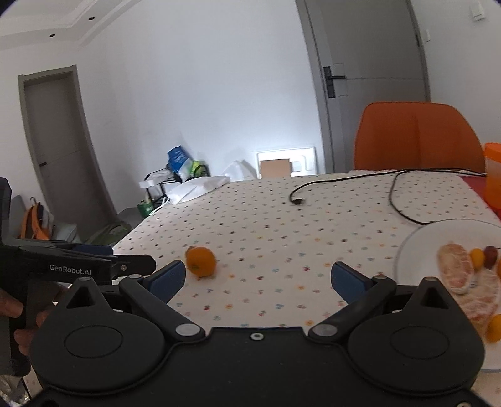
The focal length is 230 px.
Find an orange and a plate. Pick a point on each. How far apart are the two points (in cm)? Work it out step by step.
Orange: pixel (200, 260), depth ~ 28.1 cm
Plate: pixel (416, 263), depth ~ 19.8 cm
Difference across the image ~ 23.6 cm
Depth difference = 28.1 - 19.8 = 8.3 cm
Distance = sqrt(difference across the image**2 + depth difference**2) = sqrt(23.6**2 + 8.3**2) = 25.0 cm
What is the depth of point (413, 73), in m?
1.20
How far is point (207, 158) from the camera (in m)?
2.02
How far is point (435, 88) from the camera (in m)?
1.10
